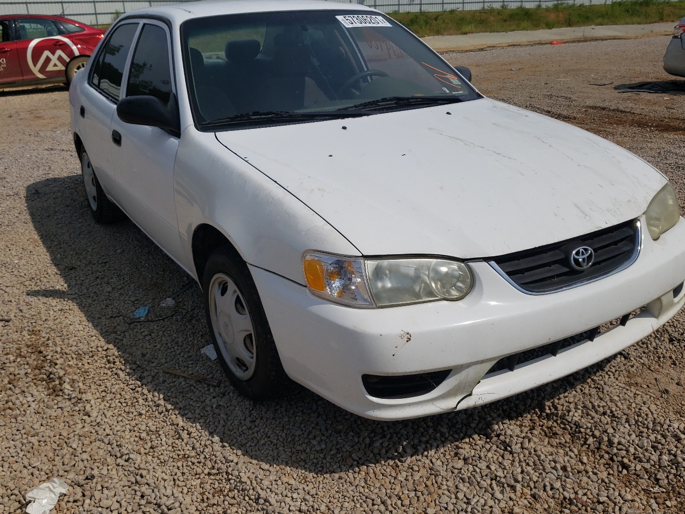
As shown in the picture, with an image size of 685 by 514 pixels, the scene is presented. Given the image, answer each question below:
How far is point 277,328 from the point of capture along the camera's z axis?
264cm

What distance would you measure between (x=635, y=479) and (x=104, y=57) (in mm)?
4319

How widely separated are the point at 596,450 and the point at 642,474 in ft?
0.62

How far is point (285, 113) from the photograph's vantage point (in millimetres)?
3472

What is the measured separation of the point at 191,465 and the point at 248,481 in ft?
0.86

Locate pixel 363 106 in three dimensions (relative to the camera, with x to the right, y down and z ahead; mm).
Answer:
(113, -803, 3662)

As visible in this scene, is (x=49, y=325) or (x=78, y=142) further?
(x=78, y=142)

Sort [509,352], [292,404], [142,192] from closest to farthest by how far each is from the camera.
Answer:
1. [509,352]
2. [292,404]
3. [142,192]

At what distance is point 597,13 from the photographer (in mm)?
29711

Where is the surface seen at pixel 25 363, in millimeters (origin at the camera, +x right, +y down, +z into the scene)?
(-1628, 545, 3572)

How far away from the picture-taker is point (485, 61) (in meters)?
16.7

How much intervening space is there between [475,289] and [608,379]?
117 centimetres

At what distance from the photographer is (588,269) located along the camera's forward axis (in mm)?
2638

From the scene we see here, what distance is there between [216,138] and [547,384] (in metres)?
1.91

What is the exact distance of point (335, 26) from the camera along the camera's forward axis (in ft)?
13.3

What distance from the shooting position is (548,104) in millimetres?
9773

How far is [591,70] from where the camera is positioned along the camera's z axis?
13733 mm

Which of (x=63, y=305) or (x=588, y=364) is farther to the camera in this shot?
(x=63, y=305)

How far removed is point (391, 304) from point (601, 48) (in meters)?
19.2

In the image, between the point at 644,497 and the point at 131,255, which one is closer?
the point at 644,497

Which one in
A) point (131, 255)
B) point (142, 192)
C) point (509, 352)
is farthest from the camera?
point (131, 255)

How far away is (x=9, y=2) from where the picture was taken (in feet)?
90.9

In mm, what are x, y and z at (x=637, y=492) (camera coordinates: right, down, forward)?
(1076, 858, 2533)
